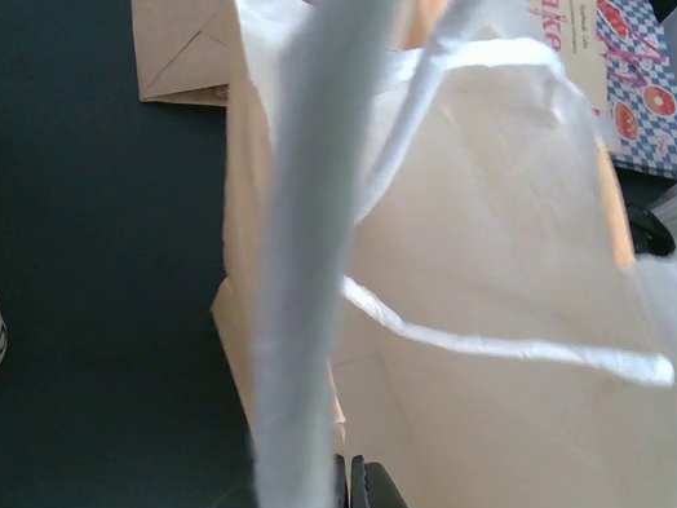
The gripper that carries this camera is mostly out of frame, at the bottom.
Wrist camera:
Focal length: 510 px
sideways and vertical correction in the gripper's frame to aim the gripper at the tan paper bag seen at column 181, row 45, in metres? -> 0.144 m to the left / 0.092 m up.
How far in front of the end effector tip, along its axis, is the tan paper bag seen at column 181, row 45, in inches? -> 15.9 in.
